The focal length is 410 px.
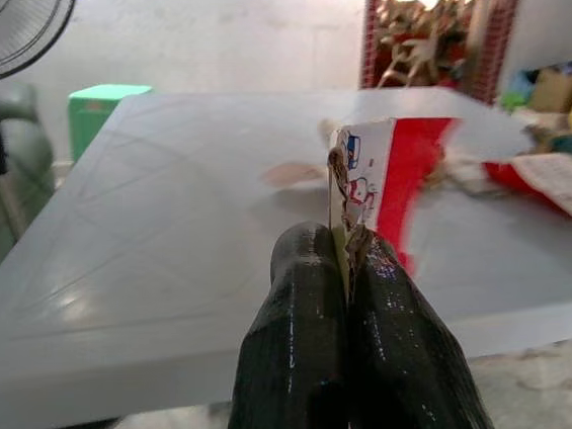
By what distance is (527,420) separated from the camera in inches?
39.22

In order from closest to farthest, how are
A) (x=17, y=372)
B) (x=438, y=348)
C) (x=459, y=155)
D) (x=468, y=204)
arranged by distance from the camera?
(x=438, y=348) < (x=17, y=372) < (x=468, y=204) < (x=459, y=155)

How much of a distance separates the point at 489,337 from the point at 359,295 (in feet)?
0.872

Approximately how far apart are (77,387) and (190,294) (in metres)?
0.093

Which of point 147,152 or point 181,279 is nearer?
point 181,279

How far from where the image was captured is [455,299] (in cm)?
30.2

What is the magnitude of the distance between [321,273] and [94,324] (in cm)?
26.2

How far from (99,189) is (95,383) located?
0.288 metres

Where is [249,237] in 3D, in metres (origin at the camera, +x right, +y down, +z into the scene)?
(-0.034, 0.021, 0.382)

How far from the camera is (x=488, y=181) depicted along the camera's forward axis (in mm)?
467

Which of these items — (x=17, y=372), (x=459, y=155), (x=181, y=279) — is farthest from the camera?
(x=459, y=155)

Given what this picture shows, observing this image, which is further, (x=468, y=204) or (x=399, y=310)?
(x=468, y=204)

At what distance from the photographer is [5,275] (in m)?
0.336

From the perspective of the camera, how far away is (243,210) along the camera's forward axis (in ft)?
1.398

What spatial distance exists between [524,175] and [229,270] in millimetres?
318

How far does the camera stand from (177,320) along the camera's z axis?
0.287m

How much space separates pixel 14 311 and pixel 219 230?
169 millimetres

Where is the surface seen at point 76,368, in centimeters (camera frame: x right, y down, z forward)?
(-12.6, 9.3, 25.3)

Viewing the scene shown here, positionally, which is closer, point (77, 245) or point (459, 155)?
point (77, 245)

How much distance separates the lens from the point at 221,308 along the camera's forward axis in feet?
0.977

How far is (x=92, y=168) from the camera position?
54.4 cm

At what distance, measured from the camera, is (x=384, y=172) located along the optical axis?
0.385 ft

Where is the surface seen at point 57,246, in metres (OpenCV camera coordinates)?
(-0.205, 0.029, 0.375)
